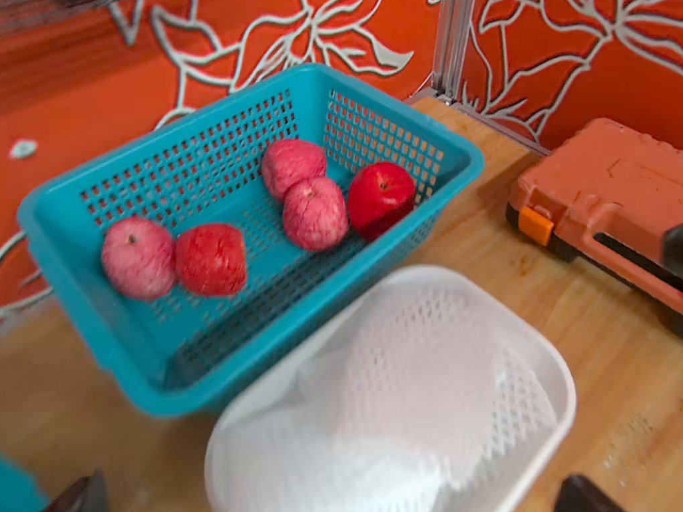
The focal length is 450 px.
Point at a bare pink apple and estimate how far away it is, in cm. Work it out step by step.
Position in the image: (137, 256)
Endpoints: (137, 217), (139, 299)
Span in pixels = √((139 − 137)² + (299 − 217)²) = 82 px
True span ≈ 7.2 cm
Depth = focal length × true span / span in pixels = 450 × 7.2 / 82 = 39.5 cm
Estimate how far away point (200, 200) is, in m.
0.500
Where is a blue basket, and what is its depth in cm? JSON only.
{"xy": [186, 347], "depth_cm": 40.6}
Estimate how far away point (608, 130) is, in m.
0.525
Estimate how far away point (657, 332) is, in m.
0.412
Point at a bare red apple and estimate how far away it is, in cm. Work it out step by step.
Position in the image: (293, 159)
Endpoints: (263, 180), (319, 147)
Span in pixels = √((319 − 263)² + (180 − 147)²) = 65 px
True span ≈ 7.1 cm
Depth = focal length × true span / span in pixels = 450 × 7.1 / 65 = 49.2 cm
